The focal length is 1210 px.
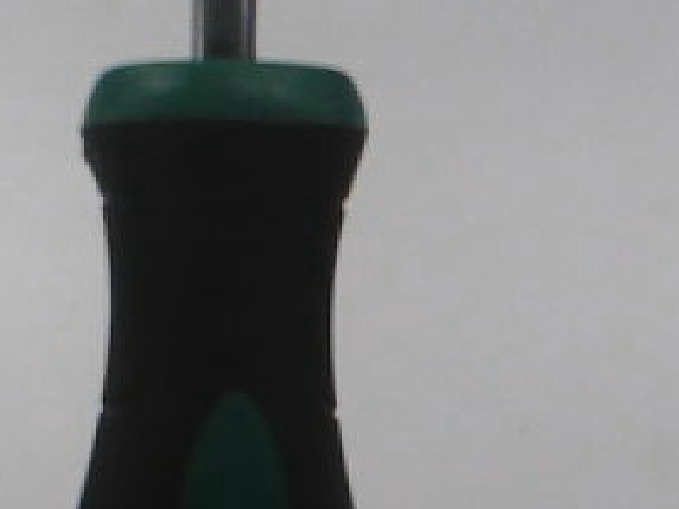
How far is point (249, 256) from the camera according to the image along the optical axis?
0.325 ft

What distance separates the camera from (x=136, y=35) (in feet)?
1.426

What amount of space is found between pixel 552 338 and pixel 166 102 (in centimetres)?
29.5

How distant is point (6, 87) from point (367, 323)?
0.514ft

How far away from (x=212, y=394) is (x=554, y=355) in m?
0.289

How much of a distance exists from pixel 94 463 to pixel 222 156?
2.8cm

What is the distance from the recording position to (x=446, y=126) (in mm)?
413

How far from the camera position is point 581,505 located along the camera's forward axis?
356mm

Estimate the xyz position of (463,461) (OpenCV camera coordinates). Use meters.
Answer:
(0.036, 0.061, 0.362)

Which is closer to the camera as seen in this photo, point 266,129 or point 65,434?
point 266,129

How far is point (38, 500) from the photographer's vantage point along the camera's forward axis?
14.10 inches

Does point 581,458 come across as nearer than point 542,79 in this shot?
Yes

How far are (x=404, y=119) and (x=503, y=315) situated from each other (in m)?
0.078

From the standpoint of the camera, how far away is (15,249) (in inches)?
15.62

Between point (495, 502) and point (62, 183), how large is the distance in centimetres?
17.7

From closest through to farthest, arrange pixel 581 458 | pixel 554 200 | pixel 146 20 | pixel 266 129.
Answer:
pixel 266 129
pixel 581 458
pixel 554 200
pixel 146 20

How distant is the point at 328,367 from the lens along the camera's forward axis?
0.103m

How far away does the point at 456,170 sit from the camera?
0.406 m

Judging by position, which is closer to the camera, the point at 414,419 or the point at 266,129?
the point at 266,129

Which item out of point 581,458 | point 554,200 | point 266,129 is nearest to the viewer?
point 266,129

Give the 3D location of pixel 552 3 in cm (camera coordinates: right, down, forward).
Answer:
(7.2, -8.6, 43.4)

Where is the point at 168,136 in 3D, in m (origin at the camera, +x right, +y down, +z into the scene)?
(-0.014, -0.009, 0.097)

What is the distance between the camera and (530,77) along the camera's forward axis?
1.380 feet
